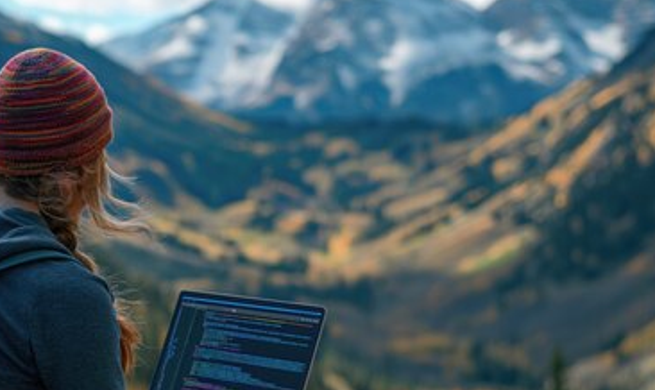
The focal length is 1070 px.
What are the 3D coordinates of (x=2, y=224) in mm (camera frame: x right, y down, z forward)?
(-1133, 103, 3658)

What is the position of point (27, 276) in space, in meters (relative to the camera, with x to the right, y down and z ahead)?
(-1.00, 0.27, 3.50)

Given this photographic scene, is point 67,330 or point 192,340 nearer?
point 67,330

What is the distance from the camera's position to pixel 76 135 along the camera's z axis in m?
3.76

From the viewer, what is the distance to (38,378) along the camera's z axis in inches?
141

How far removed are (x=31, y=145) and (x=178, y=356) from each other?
1.58 meters

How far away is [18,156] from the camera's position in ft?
12.2

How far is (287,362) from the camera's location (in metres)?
4.69

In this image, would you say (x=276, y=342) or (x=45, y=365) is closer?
(x=45, y=365)

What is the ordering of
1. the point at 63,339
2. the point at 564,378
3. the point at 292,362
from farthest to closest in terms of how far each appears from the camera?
the point at 564,378 → the point at 292,362 → the point at 63,339

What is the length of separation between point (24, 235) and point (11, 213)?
0.17 meters

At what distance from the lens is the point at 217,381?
15.8 ft

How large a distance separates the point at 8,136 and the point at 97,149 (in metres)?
0.32

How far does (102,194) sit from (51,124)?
38 cm

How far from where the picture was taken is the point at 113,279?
4447 millimetres

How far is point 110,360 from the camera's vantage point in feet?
11.6

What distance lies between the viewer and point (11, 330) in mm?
3497

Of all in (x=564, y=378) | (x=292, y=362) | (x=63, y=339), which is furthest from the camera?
(x=564, y=378)

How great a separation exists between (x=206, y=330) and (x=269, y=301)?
39 centimetres

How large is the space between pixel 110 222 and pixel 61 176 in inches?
11.5

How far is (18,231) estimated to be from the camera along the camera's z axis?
3608 mm

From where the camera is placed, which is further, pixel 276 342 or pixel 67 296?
pixel 276 342

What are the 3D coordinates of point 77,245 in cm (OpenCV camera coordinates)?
(-94, 19, 397)
